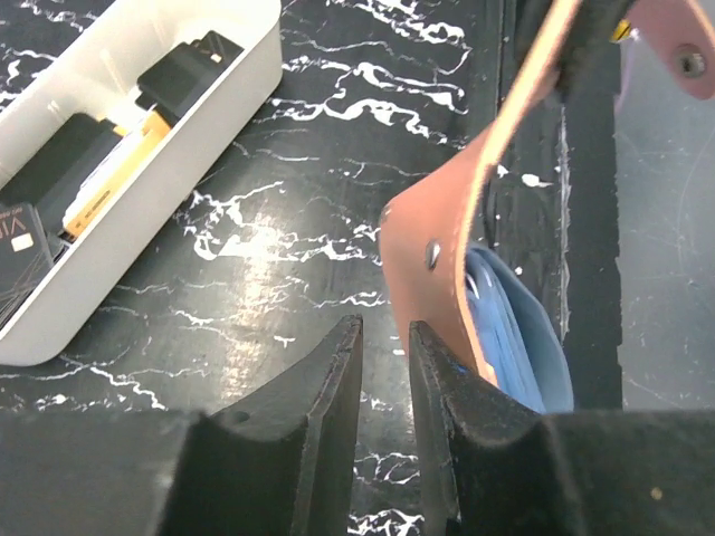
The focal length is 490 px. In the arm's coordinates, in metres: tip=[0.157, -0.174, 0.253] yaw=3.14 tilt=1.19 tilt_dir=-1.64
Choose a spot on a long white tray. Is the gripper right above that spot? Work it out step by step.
Long white tray: at (87, 83)
Where the gripper would land: (337, 386)
Gap right in the image ≈ -0.193 m
Gap up in the image ≈ 0.211 m
Image right, in the arm's axes = (cos(yaw), sin(yaw)) = (cos(3.14), sin(3.14)) = (-1.000, 0.002)
Image up, in the arm's axes = (-sin(yaw), cos(yaw)) = (-0.002, -1.000)
Move = gap right · image right + gap up · image up = -0.193 · (-1.000, 0.002) + 0.211 · (-0.002, -1.000) = (0.193, -0.211) m
New position = tip + move = (0.157, -0.174) + (0.193, -0.211) = (0.350, -0.385) m
Distance to move = √(0.193² + (-0.211)²) = 0.286 m
Lined up (within 0.02 m)? 0.286 ≥ 0.02, so no
